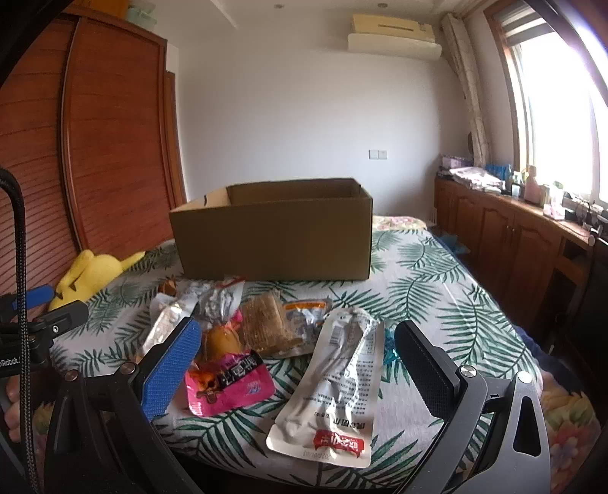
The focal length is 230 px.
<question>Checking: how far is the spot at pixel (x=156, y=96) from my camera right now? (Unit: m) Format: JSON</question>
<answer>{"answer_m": 0.95}</answer>
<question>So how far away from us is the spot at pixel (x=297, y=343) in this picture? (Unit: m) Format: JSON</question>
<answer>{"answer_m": 0.21}</answer>
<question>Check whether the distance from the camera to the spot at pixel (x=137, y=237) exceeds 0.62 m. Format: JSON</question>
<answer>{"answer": true}</answer>
